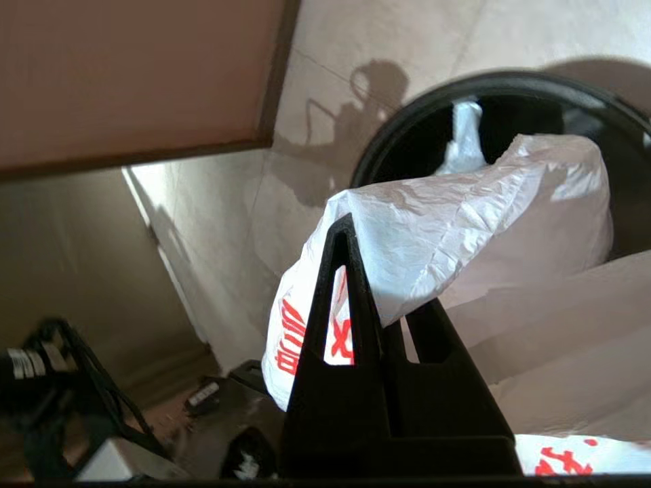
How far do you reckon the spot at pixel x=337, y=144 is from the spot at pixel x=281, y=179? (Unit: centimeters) Somewhere around 18 centimeters.
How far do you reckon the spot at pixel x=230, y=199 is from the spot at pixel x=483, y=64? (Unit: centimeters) Somewhere around 67 centimeters.
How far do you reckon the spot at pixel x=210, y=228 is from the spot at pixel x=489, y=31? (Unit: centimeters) Somewhere around 83 centimeters.
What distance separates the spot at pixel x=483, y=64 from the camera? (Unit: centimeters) It's 54 centimeters away.
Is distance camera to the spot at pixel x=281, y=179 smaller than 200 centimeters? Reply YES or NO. YES.
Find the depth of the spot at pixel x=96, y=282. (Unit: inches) 51 inches, roughly.
